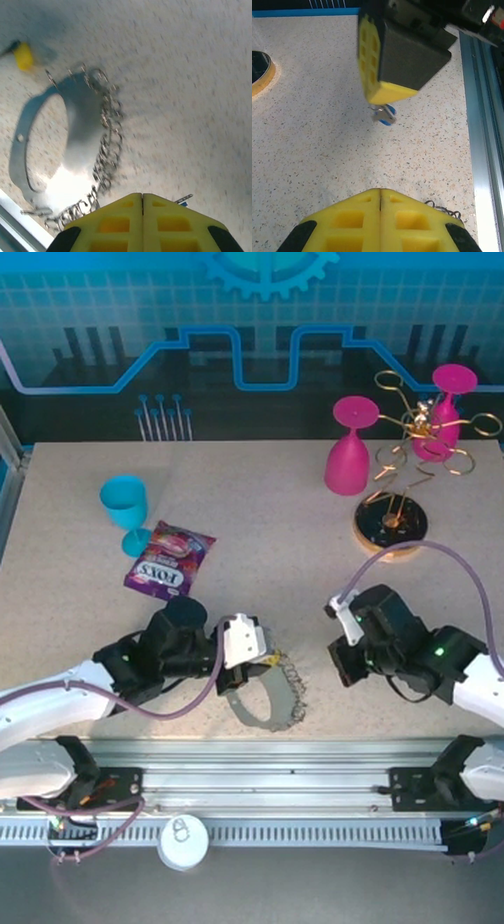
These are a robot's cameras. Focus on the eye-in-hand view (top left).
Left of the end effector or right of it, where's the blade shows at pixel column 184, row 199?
The answer is right.
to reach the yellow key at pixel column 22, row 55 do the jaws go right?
no
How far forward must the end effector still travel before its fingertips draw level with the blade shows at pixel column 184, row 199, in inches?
Still 3.4 in.
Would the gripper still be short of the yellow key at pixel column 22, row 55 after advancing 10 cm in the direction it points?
yes
